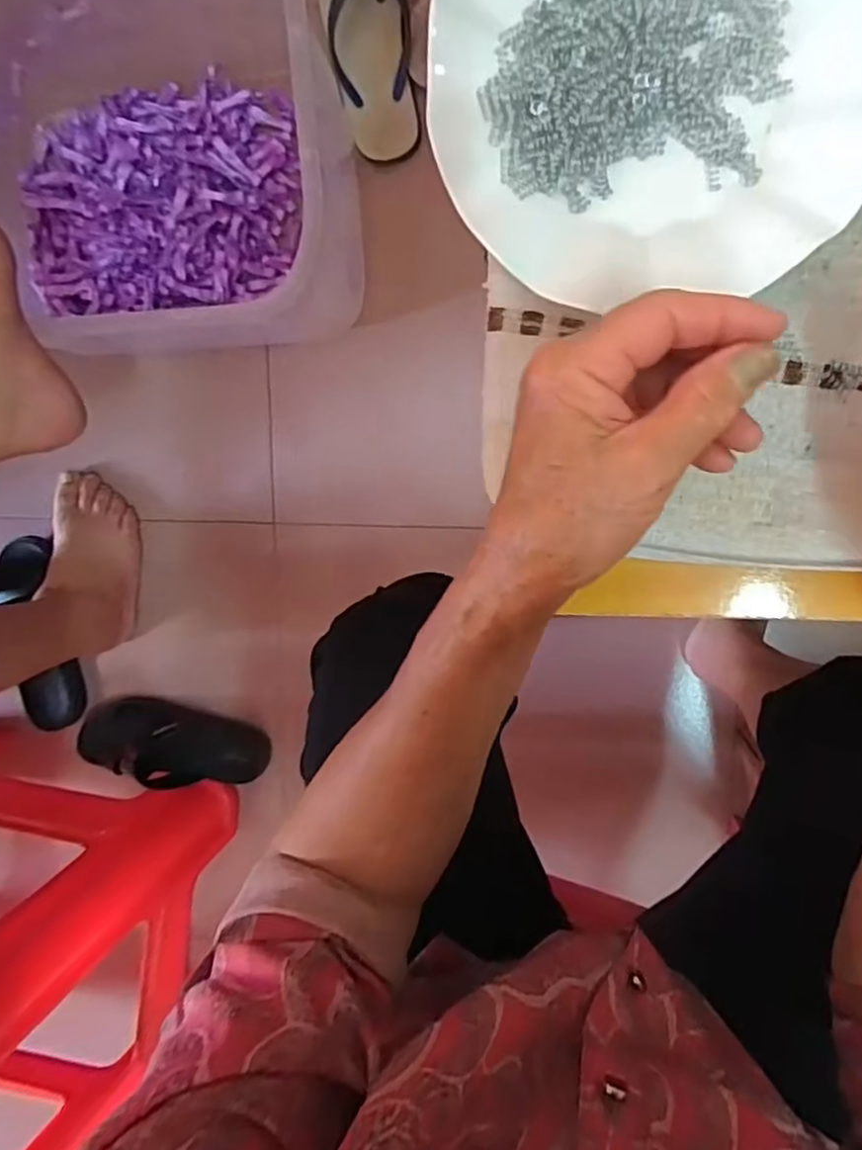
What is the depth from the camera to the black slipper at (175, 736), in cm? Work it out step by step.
Opposite edges: (82, 722), (263, 772)
True size across the line of sight: about 25.1 cm
Size in pixels = sqrt((263 - 82)^2 + (772 - 722)^2) = 188 px
Focal length: about 660 px
Distance = focal length * true size / size in pixels = 660 * 25.1 / 188 = 88.1 cm
